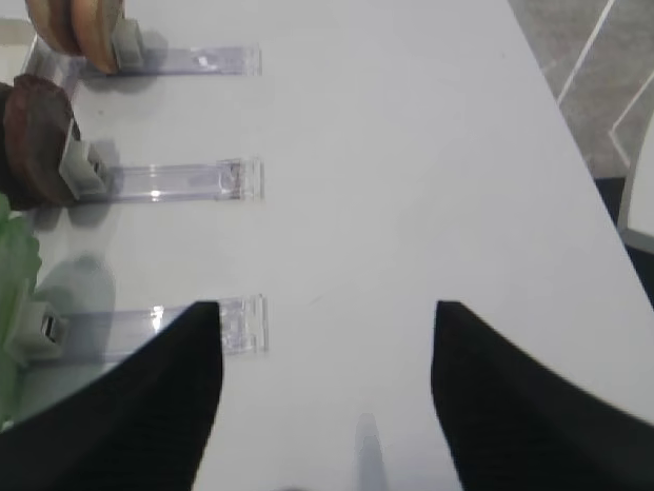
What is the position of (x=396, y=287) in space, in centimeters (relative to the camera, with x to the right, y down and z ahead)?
(5.0, 3.0, 36.7)

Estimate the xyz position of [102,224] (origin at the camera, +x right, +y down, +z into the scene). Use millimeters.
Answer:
(-168, -15, 386)

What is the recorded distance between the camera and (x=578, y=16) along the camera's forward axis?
1.82 m

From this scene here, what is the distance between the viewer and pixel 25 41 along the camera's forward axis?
0.49 metres

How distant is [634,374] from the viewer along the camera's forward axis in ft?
1.11

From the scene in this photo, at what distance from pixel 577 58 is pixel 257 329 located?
173.8cm

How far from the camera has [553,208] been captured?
407 mm

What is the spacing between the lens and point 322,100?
466 millimetres

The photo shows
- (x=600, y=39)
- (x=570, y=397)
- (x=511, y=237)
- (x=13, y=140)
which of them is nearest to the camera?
(x=570, y=397)

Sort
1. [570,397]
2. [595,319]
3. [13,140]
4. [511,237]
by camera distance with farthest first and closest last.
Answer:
[511,237] > [595,319] > [13,140] > [570,397]

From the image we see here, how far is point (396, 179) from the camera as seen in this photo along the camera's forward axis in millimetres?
418

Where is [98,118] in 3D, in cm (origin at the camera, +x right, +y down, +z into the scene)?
(-19.7, -11.0, 44.4)

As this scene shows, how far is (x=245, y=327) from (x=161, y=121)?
20.9 cm

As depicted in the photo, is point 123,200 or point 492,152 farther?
point 492,152

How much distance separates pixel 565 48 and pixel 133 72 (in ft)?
5.41

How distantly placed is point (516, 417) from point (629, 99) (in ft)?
6.00

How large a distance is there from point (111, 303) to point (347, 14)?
1.235ft

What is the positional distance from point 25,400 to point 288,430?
0.16 metres

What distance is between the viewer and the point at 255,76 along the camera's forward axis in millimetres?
480

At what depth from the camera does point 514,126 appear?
453 mm

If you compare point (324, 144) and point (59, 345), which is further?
point (324, 144)

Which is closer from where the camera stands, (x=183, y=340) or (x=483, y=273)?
(x=183, y=340)

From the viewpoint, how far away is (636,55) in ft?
5.63
